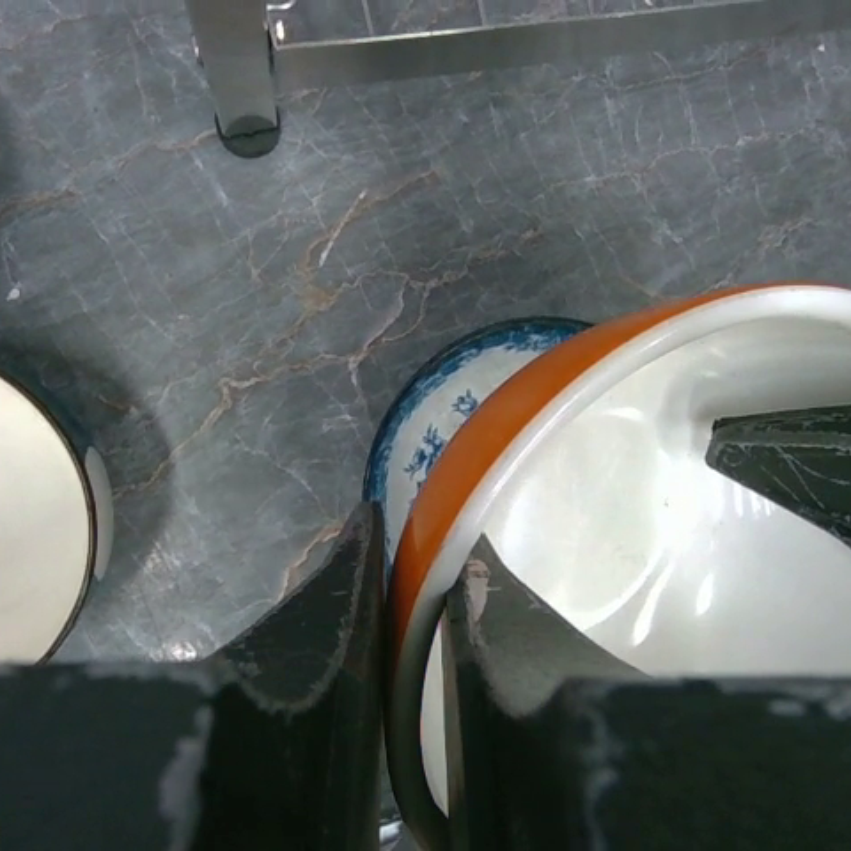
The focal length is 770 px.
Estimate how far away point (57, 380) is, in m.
0.27
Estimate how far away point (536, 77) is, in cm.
29.9
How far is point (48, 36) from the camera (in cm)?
27.0
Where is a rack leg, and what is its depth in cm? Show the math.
Position in the image: (233, 43)
Edges: (205, 81), (272, 71)
Span in the image = sqrt((272 - 205)^2 + (81 - 71)^2) = 68 px
Actual span ≈ 2.0 cm
Depth = focal length * actual span / span in the image = 770 * 2.0 / 68 = 22.6 cm
